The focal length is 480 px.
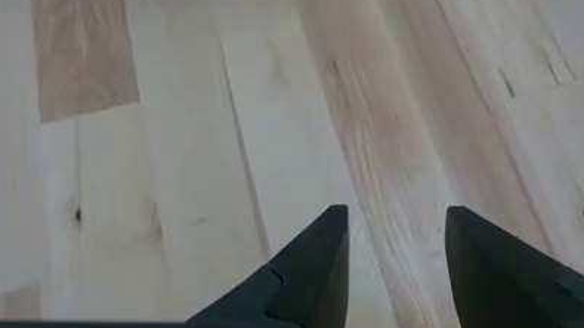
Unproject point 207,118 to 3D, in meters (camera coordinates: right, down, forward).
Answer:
(-0.040, -0.022, 0.238)

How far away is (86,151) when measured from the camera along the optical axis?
9.29 inches

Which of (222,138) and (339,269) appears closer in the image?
(339,269)

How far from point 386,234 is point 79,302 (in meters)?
0.13

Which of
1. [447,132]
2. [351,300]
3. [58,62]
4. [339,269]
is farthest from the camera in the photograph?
[58,62]

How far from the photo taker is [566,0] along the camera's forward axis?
0.825 ft

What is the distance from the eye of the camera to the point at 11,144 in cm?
23.9

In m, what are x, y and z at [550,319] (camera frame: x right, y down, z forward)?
(0.033, 0.020, 0.058)

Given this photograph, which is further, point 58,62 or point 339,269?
point 58,62

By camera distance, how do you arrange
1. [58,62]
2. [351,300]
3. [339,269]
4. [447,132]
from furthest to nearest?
[58,62] → [447,132] → [351,300] → [339,269]

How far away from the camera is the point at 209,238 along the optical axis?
219 mm

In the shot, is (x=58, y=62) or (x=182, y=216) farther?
(x=58, y=62)

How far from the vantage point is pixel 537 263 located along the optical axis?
72 millimetres

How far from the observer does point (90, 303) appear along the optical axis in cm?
21.3

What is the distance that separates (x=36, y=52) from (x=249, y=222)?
14.2 cm

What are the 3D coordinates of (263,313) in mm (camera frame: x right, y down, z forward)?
(-3, 19, 62)

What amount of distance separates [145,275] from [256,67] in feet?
0.36

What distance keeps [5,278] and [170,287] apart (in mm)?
69

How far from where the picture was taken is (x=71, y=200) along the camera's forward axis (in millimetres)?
228

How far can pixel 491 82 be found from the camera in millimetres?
237

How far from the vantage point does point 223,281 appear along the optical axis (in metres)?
0.21

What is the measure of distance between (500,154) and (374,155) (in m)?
0.06

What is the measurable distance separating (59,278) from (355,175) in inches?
5.28
